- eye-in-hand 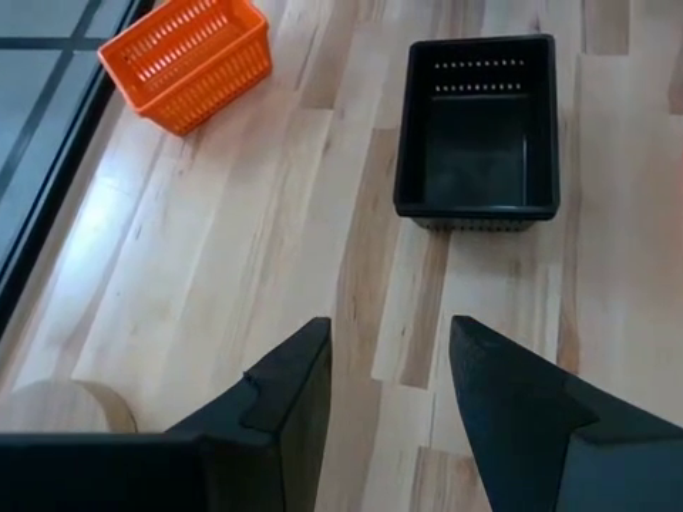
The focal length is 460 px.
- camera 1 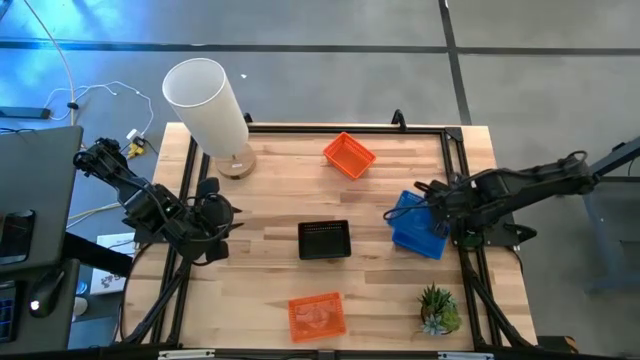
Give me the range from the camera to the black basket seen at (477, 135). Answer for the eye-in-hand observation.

409mm.

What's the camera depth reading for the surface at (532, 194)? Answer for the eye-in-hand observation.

363mm.

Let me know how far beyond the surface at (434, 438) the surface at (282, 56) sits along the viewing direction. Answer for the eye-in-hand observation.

176mm.

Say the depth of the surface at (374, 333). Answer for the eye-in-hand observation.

367mm.

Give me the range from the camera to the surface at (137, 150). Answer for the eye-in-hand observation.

502mm.

